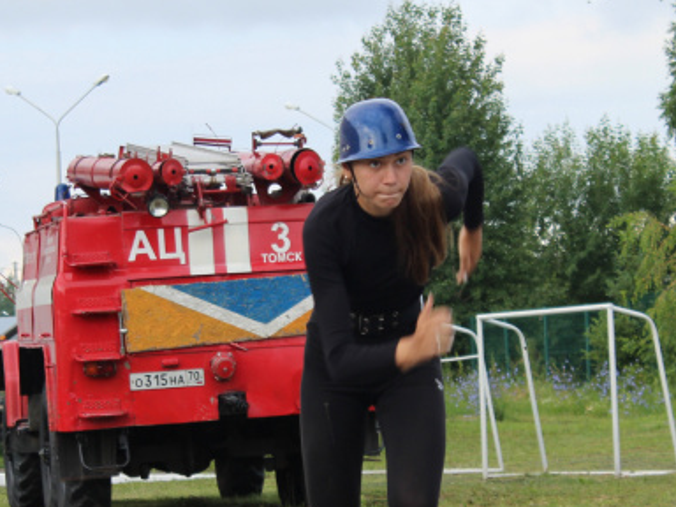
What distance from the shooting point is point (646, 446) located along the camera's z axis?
26.4 m

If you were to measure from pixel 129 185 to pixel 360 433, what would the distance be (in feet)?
28.0

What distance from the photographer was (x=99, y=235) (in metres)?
14.6

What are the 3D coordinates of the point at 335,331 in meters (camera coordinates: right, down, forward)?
(-0.01, 0.26, 5.92)

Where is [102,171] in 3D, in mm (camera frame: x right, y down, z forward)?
(-1963, -684, 14783)

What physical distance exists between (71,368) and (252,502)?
12.6ft

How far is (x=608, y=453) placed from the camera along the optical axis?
2527cm

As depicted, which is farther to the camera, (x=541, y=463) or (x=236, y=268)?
(x=541, y=463)

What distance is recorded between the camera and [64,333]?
1441 centimetres

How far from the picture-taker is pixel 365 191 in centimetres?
600

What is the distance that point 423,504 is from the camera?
20.0 feet

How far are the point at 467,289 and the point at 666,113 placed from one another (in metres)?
9.18

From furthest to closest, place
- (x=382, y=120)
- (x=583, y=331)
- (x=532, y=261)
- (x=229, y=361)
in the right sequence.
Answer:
(x=532, y=261)
(x=583, y=331)
(x=229, y=361)
(x=382, y=120)

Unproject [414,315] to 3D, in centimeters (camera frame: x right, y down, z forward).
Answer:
(27, 22, 623)

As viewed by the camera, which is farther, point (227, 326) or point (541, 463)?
point (541, 463)

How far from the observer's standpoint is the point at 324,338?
5.96 m

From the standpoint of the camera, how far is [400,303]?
243 inches

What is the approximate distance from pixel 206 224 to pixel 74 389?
1774 mm

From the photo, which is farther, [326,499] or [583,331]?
[583,331]

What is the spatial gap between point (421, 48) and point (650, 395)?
23.0 meters

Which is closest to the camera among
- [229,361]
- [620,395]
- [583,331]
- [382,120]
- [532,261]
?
[382,120]

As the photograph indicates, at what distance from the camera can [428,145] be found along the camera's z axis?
5287 cm

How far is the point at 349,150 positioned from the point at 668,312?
2948 centimetres
